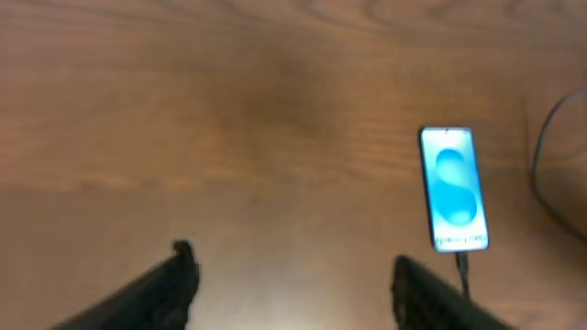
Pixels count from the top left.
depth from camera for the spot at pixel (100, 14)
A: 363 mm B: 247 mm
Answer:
A: 363 mm
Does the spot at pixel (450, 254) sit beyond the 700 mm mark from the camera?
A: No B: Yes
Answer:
A: No
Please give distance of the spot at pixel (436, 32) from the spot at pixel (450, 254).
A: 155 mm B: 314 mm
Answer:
B: 314 mm
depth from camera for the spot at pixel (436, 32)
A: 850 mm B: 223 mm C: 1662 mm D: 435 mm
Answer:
D: 435 mm
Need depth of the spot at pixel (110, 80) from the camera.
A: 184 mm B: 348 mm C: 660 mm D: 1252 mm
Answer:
B: 348 mm
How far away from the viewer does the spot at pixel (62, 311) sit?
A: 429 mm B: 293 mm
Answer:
B: 293 mm
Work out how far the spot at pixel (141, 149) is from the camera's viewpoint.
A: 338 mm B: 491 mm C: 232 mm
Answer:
A: 338 mm
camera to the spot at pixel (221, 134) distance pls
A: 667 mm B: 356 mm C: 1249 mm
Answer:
B: 356 mm
